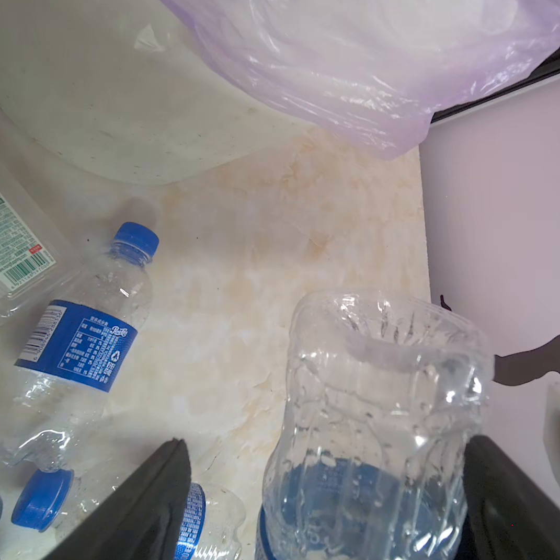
Q1. Suppose a sheet of paper hides the photo's right half. Would most of the bottle at pixel column 68, row 363 be hidden? Format: JSON
A1. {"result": "no"}

Q2. Which direction in the camera image, left or right, would you advise sending the gripper so it ends up farther from the blue cap at pixel column 44, row 493? Format: JSON
A2. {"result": "right"}

